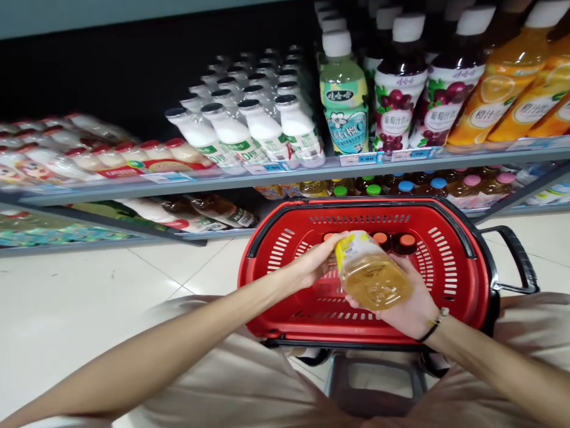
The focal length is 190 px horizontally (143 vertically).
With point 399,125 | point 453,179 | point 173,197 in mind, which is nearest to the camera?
point 399,125

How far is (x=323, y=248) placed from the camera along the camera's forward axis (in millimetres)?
307

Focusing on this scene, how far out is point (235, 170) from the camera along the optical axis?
41.0 centimetres

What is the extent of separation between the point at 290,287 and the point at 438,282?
39.8 cm

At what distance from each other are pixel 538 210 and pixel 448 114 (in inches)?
26.54

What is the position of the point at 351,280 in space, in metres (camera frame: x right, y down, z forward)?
(0.076, 0.105, 0.211)

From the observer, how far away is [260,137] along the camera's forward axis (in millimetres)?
316

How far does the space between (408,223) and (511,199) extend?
360 millimetres

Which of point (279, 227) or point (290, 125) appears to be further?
point (279, 227)

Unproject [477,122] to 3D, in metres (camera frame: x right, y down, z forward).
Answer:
(0.279, -0.186, 0.205)

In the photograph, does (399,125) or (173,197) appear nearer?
(399,125)

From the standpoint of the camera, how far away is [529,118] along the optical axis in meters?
0.174

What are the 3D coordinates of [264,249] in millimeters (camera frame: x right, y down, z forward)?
(-42, 111, 493)

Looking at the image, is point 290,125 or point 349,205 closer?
point 290,125

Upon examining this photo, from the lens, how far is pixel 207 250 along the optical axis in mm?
1000

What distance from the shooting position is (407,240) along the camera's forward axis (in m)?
0.438

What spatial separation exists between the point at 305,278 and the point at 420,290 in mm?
163

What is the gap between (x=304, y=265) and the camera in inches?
11.52

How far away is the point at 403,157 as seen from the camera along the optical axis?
289 millimetres

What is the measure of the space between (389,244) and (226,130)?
513mm

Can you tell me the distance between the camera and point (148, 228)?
89.2 cm

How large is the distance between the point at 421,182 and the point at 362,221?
248mm

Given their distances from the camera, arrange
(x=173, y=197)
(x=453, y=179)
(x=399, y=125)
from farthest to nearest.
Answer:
(x=173, y=197), (x=453, y=179), (x=399, y=125)
